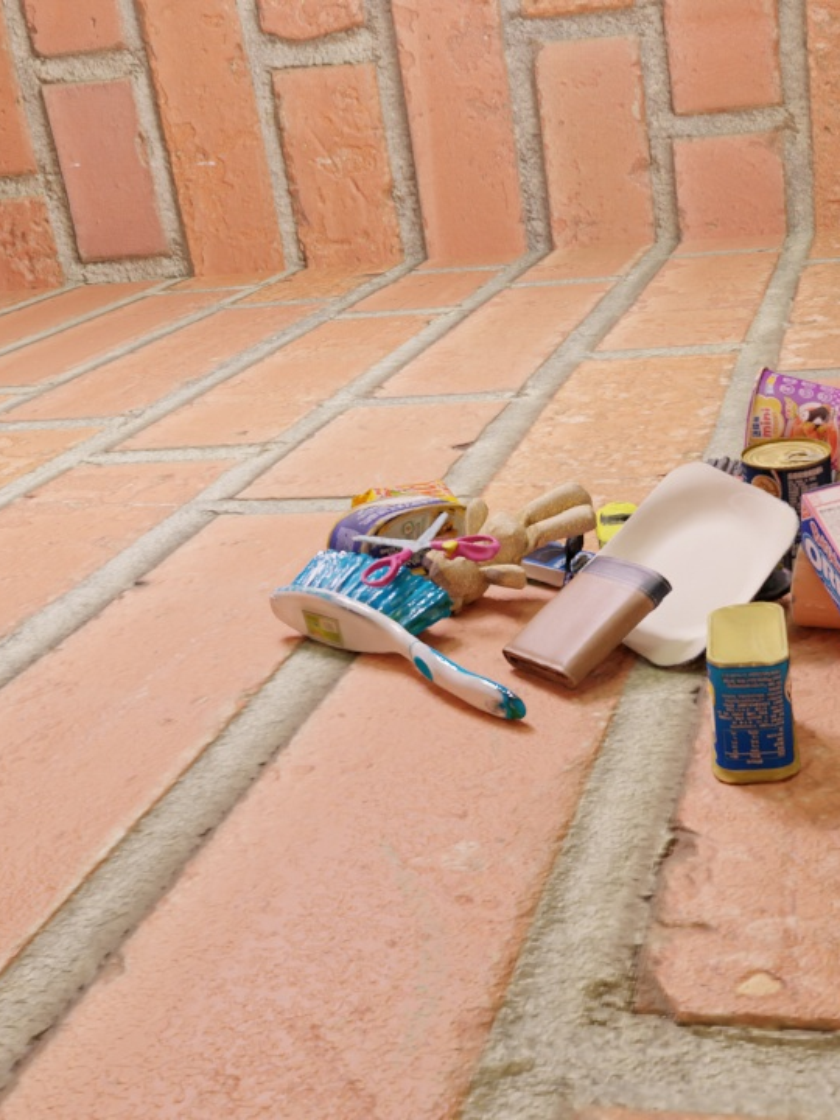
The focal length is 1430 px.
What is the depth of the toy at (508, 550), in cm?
122.0
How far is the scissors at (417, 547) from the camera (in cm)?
117.7
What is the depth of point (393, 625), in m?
1.093
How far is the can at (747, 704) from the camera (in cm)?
92.7
